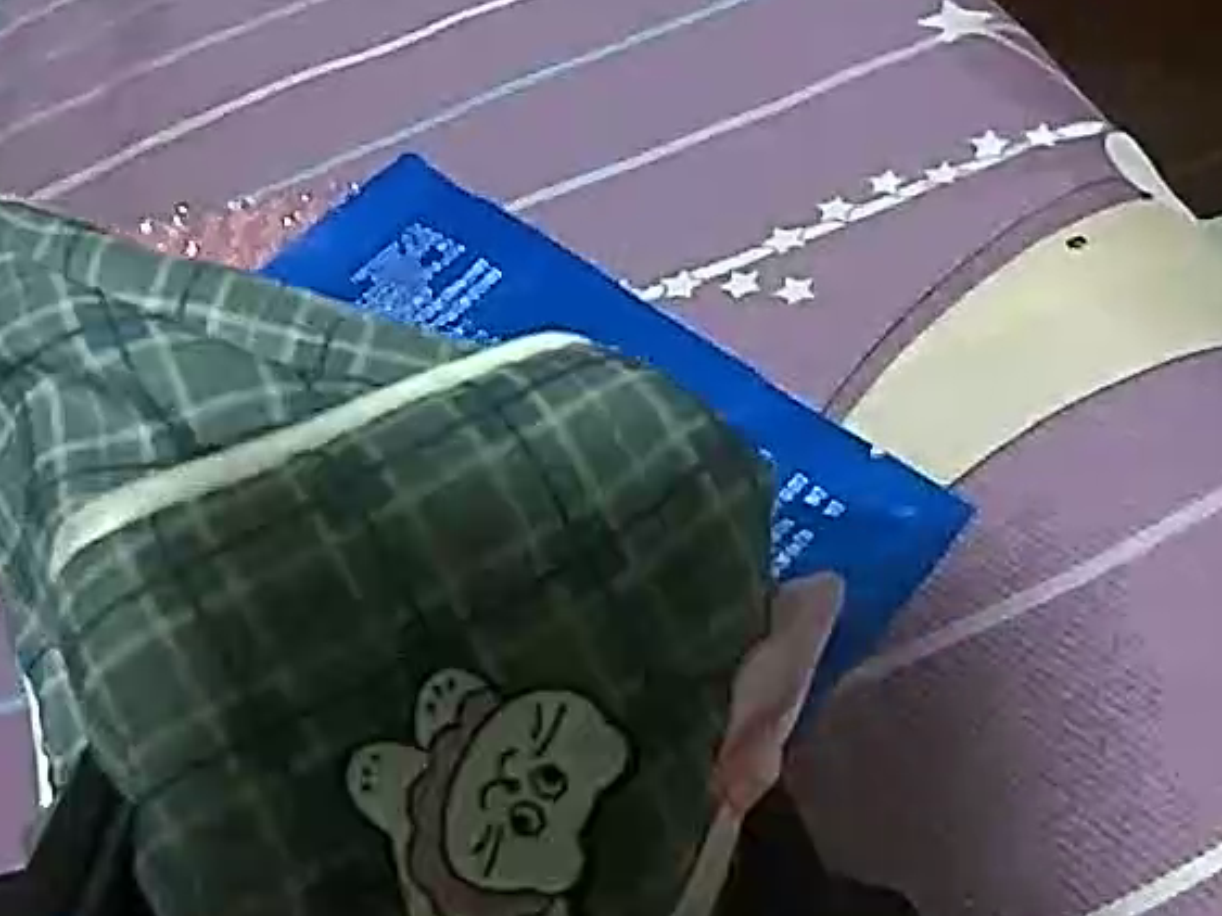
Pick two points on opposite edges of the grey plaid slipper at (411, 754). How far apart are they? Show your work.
Real size ~ 4.9 cm
Edge pixels: (138, 841), (760, 644)
Size in pixels = sqrt((760 - 138)**2 + (841 - 644)**2) = 652 px
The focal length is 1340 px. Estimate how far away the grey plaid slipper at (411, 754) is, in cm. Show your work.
Distance from the camera = focal length * real size / size in pixels = 1340 * 4.9 / 652 = 10.1 cm
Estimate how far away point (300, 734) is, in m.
0.095
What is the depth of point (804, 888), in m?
0.092
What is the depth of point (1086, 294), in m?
0.203
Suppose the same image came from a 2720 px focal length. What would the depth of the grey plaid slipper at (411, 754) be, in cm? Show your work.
Distance from the camera = focal length * real size / size in pixels = 2720 * 4.9 / 652 = 20.4 cm
